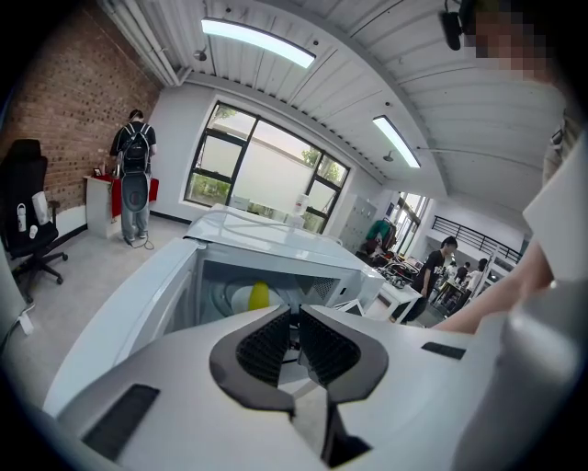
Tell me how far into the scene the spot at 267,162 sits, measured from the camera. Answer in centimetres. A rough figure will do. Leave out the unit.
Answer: 281
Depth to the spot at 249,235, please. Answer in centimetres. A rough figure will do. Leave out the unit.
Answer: 24
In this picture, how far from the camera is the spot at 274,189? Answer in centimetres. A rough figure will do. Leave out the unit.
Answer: 309
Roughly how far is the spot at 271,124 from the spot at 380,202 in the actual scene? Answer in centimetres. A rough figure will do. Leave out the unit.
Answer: 373
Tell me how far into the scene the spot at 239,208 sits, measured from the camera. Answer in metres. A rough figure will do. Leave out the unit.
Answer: 2.63
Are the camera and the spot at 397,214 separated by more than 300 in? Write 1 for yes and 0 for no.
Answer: 0
